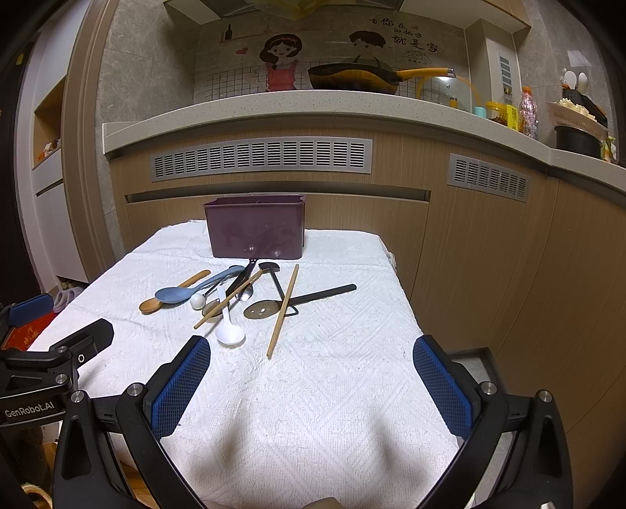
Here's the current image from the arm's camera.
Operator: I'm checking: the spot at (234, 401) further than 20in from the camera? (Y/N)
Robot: N
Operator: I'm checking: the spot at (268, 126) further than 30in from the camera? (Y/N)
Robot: N
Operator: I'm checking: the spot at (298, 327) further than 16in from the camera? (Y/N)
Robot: N
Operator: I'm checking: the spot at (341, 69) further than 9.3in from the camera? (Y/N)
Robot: Y
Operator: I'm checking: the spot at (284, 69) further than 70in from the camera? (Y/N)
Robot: N
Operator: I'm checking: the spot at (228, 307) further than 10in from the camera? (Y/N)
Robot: Y
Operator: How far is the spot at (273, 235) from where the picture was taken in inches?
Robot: Roughly 16.7in
